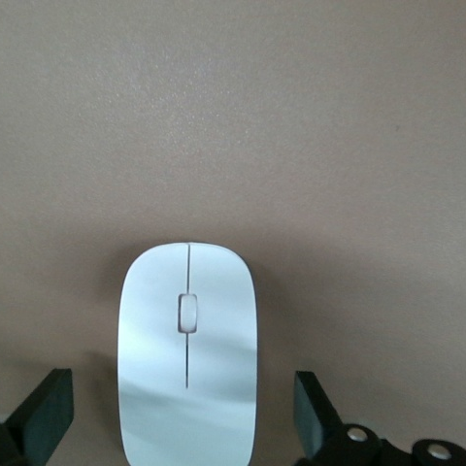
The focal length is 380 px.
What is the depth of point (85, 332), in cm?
17.8
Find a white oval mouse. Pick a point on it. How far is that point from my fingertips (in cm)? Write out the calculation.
Where the fingertips would meet: pixel (184, 379), depth ≈ 16.4 cm
White oval mouse: pixel (188, 306), depth ≈ 15.9 cm
Forward = object depth - fingertip depth = 15.9 - 16.4 = -0.5 cm
Right of the fingertips ≈ 0.2 cm
Down from the fingertips ≈ -3.3 cm
Distance = sqrt(forward^2 + right^2 + down^2) = sqrt((-0.5)^2 + 0.2^2 + (-3.3)^2) = 3.3 cm
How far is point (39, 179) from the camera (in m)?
0.168
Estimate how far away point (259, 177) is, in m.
0.168
